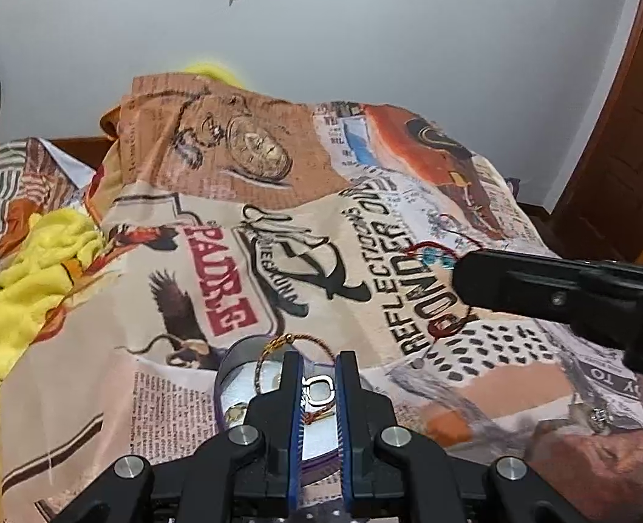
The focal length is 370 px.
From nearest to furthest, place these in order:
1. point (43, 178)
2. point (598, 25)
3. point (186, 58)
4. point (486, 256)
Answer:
point (486, 256)
point (43, 178)
point (186, 58)
point (598, 25)

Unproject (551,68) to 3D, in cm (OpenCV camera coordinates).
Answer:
(119.5, -101.5, 148.0)

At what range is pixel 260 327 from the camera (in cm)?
28.8

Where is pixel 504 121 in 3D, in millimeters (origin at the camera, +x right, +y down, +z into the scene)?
(942, -730, 1668)

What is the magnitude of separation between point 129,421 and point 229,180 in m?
0.396

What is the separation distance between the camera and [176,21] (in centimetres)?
107.3

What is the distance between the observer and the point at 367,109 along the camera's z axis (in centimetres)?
83.7

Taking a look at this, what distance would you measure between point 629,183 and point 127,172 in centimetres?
217.7

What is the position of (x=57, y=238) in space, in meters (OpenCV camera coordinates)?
(-0.337, -0.032, 0.390)

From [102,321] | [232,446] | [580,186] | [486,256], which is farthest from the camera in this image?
[580,186]

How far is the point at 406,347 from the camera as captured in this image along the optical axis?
0.293 meters

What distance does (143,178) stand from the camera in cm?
45.4

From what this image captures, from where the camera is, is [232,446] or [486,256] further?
[486,256]

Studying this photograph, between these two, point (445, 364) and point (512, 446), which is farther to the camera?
point (445, 364)

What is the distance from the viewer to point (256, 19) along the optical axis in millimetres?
1149

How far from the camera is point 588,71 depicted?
59.40 inches

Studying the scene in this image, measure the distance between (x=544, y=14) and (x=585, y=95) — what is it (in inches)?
24.13

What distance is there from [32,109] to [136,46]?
0.514 meters

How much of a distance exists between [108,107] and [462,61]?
4.957 feet

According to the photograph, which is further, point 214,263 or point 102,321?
point 214,263

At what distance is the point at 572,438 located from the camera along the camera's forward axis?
0.202m

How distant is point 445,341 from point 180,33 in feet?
4.492

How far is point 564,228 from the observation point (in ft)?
6.409
